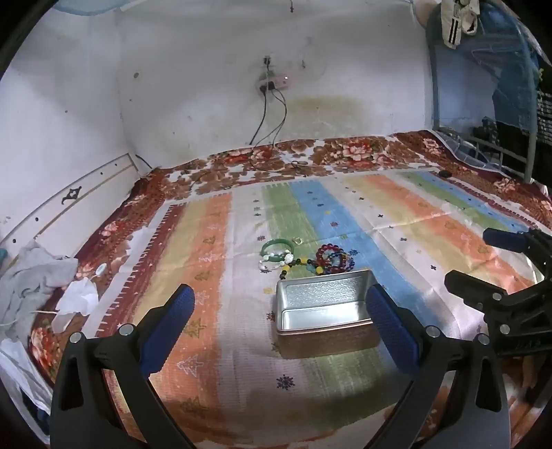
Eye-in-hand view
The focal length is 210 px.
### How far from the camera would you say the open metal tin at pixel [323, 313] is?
0.311 m

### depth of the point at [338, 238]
0.485 m

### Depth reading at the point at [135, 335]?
0.062 m

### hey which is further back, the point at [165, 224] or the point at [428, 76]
The point at [428, 76]

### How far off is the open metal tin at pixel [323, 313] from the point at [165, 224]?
0.591 m

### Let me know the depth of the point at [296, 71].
0.973 m

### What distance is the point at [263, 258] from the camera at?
0.453 m

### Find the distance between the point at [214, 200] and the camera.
0.775 m

